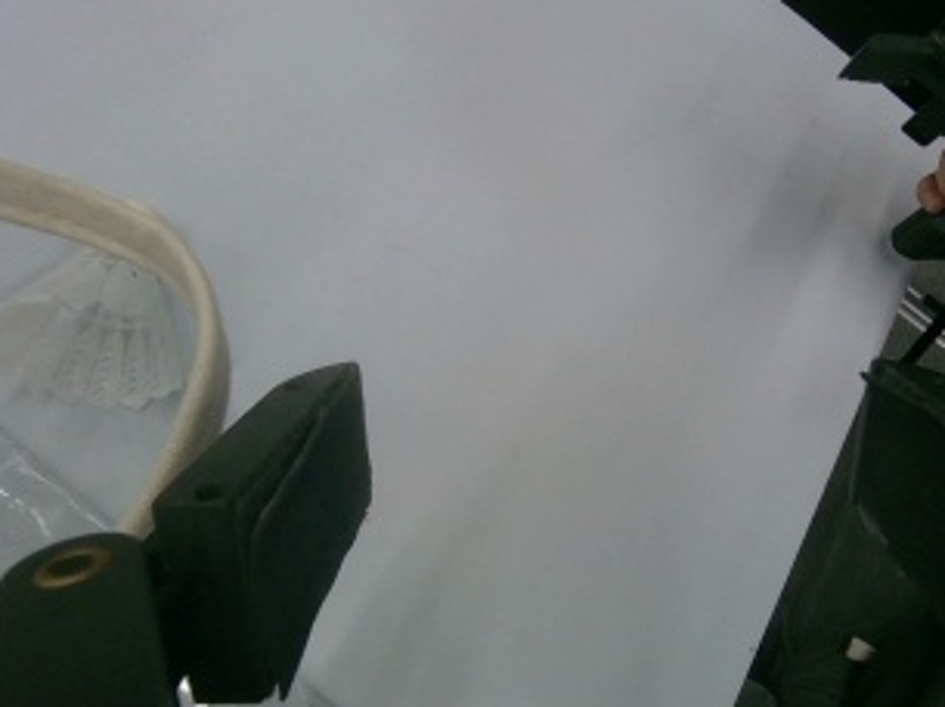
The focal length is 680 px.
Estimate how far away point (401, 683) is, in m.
0.262
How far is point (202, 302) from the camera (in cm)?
10.5
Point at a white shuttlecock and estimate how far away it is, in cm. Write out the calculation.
Pixel: (82, 336)
Edge pixels: (47, 273), (136, 408)
Size in the image = sqrt((136 - 47)^2 + (408 - 273)^2) = 162 px
Physical size ≈ 6.7 cm
Depth = focal length * physical size / size in the image = 680 * 6.7 / 162 = 28.1 cm
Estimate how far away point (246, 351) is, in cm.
28.5
